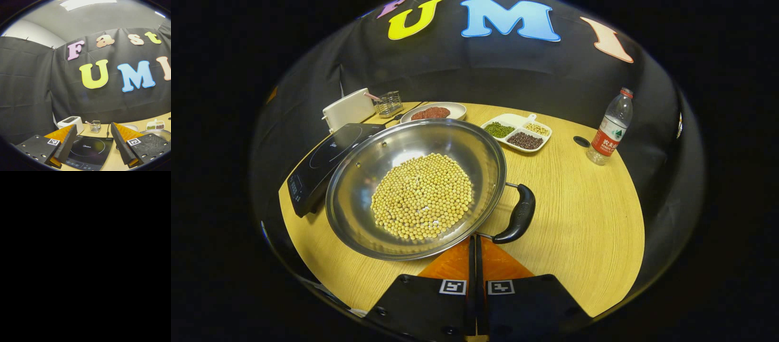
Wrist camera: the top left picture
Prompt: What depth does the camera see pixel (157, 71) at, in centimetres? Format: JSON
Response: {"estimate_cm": 55.8}

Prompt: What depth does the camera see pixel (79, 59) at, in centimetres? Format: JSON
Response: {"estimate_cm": 100.2}

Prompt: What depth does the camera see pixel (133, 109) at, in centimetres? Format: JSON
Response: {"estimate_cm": 64.6}

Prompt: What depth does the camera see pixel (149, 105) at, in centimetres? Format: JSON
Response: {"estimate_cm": 56.8}

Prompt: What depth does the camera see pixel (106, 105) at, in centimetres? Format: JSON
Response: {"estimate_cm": 77.6}

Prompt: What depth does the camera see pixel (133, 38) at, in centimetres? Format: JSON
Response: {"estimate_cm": 72.6}

